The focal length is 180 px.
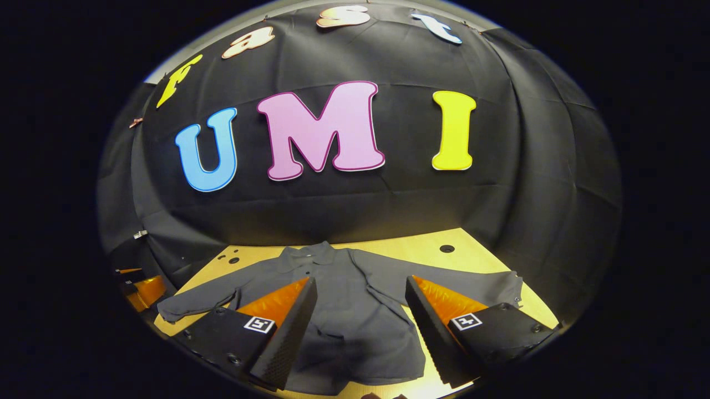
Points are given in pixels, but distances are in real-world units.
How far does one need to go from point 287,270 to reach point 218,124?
0.59 metres

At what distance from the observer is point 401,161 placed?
1.656 ft

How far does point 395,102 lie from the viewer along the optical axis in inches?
16.77

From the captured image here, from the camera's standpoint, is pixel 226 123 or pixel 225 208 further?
pixel 225 208

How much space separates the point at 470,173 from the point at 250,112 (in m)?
0.76

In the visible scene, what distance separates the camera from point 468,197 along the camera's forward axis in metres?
0.58

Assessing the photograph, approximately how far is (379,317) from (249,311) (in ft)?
1.06

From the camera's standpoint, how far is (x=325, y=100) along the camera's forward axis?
0.41 m

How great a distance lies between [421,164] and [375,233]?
32.0cm

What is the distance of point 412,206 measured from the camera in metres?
0.59

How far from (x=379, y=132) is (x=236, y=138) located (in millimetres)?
437

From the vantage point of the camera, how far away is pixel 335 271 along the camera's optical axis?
48.4cm

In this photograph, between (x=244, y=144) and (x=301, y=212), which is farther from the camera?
(x=301, y=212)

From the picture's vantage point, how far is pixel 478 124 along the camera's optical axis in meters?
0.46

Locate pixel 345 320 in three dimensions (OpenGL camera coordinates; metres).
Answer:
(-0.024, -0.282, -0.305)

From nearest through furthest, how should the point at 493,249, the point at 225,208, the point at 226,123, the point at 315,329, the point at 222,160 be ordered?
the point at 315,329 → the point at 226,123 → the point at 222,160 → the point at 225,208 → the point at 493,249

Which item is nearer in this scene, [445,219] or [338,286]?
[338,286]

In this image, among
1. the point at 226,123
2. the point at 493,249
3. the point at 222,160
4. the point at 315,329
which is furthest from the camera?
the point at 493,249

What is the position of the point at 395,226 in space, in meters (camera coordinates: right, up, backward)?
(0.144, -0.094, -0.633)

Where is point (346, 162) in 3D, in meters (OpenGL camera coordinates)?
(-0.028, 0.133, -0.488)

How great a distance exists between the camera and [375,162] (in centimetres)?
49.4

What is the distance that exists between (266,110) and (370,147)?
1.085ft

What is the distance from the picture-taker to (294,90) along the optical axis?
14.99 inches
